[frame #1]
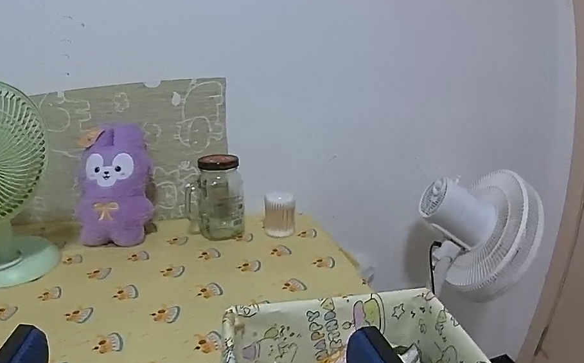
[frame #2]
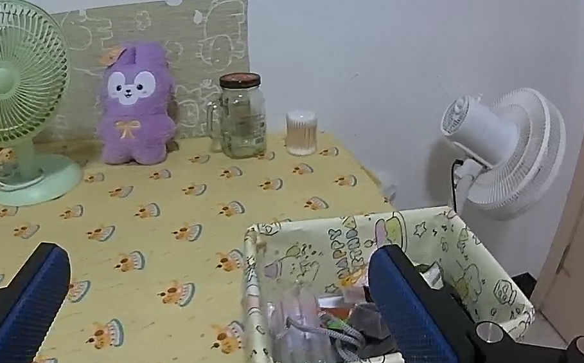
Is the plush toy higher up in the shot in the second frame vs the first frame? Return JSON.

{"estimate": "yes"}

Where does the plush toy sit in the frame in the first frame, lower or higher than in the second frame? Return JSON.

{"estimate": "lower"}

